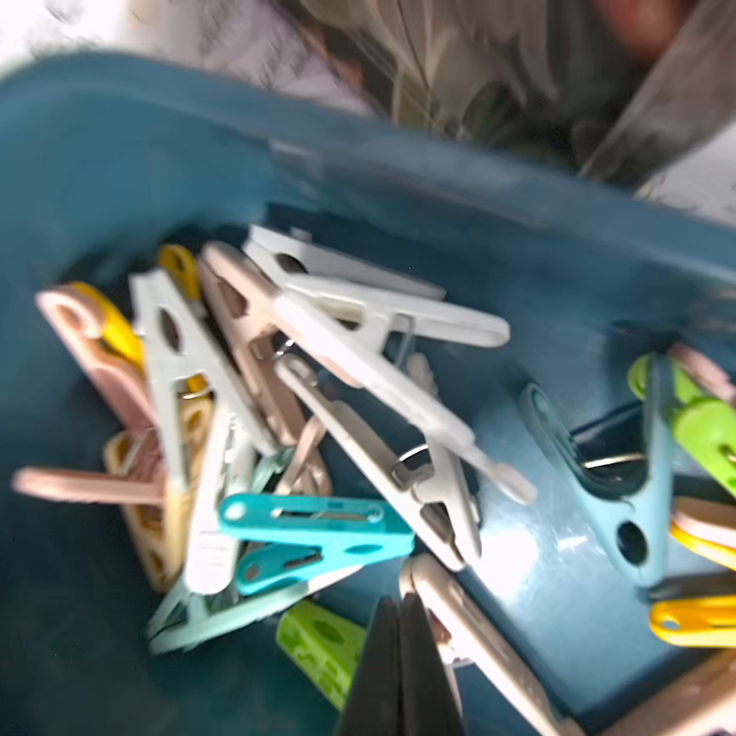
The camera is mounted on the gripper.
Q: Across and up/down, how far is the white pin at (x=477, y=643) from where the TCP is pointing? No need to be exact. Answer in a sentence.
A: Move 1 in right and 1 in down.
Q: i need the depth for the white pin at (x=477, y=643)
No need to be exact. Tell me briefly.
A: Somewhere near 5 in.
